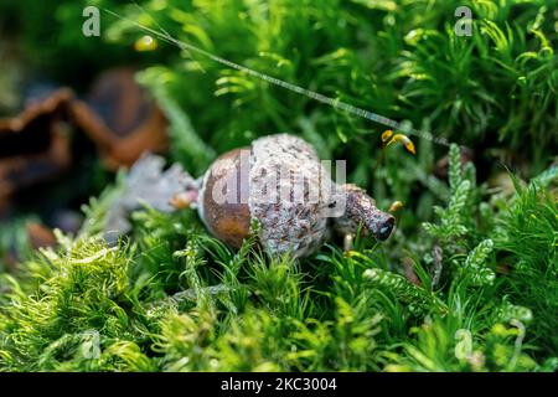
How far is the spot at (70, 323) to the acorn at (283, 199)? Approximately 3.5 cm.
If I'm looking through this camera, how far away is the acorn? Maybe 13.3 cm.
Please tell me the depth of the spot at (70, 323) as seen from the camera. I'd say 13.3 cm.
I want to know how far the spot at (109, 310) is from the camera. I'd estimate 13.5 cm.
